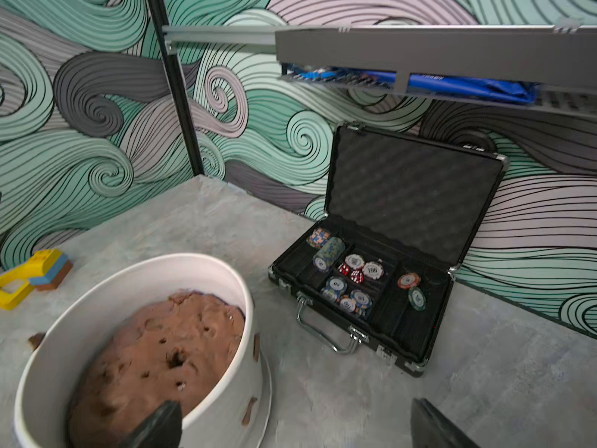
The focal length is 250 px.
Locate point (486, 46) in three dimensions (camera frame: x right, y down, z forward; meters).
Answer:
(0.182, -0.160, 0.250)

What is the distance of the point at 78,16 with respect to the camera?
1.748 ft

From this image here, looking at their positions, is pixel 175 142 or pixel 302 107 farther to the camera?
pixel 175 142

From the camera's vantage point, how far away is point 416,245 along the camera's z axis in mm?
492

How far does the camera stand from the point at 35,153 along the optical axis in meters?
0.531

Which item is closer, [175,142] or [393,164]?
[393,164]

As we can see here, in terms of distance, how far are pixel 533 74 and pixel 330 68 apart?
0.221 metres

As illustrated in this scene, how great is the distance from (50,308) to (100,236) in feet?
0.565

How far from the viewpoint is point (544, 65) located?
236 mm

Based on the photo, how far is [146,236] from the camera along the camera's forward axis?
1.807ft

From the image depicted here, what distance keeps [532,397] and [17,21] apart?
3.452ft

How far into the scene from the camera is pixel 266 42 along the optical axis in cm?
50.6

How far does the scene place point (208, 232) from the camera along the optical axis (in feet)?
1.843

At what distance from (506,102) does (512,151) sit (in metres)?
0.184

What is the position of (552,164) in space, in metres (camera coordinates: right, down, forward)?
(0.381, -0.084, 0.394)

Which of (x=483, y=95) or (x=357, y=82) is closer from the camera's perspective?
(x=483, y=95)

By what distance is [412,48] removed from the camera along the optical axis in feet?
0.923

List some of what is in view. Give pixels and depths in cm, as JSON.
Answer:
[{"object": "yellow toy", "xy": [24, 279], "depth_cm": 46.0}]
